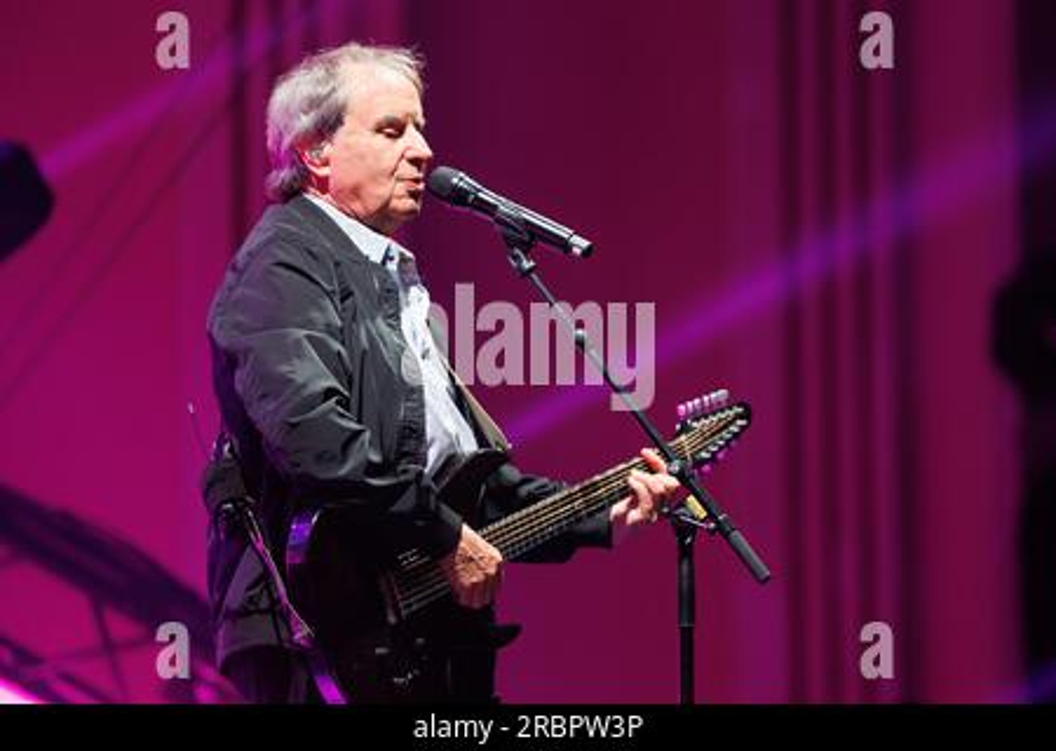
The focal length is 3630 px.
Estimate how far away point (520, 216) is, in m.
6.039
